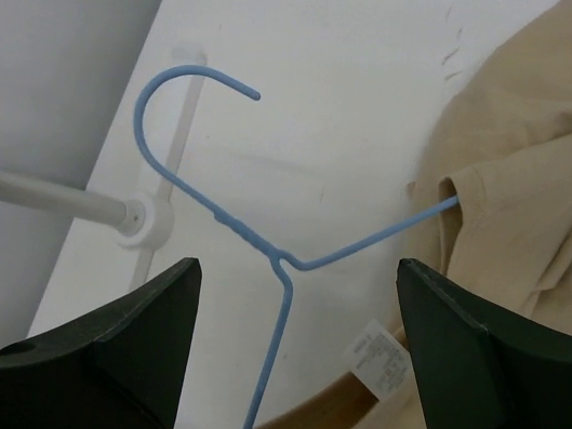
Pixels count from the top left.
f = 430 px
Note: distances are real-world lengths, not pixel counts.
The distance separating the point at (157, 57) and the point at (169, 405) is roughly 457 mm.
Measured from the camera, the closer of the point at (129, 403) and the point at (169, 405) is the point at (129, 403).
In this image, the point at (157, 57) is behind the point at (267, 177) by roughly 100 mm.
Of the point at (502, 391) and the point at (287, 244), the lower depth value goes to the point at (502, 391).
distance from the point at (267, 177) to the point at (287, 244) is roughly 66 mm
The straight-line distance between the point at (32, 1) and the point at (129, 403) is 572 mm.
In camera coordinates, the point at (32, 1) has a depth of 504 mm.
